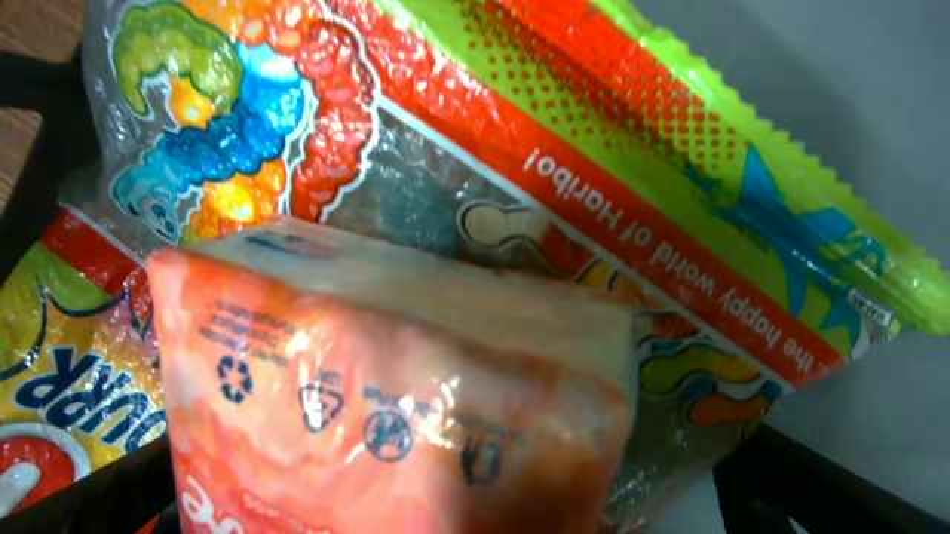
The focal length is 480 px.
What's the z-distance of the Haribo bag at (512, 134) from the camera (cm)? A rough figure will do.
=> around 6 cm
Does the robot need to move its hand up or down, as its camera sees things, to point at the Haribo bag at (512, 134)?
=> up
